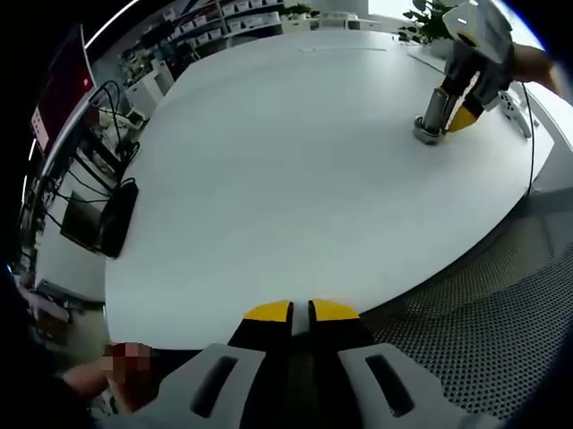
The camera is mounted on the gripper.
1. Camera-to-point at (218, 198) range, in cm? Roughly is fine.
18 centimetres
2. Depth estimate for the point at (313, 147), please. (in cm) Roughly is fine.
19 centimetres
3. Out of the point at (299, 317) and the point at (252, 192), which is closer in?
the point at (299, 317)
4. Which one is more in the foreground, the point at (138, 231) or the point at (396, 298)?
the point at (396, 298)
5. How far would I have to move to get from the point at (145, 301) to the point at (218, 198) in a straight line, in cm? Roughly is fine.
14 centimetres
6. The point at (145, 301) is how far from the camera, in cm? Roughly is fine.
14 centimetres
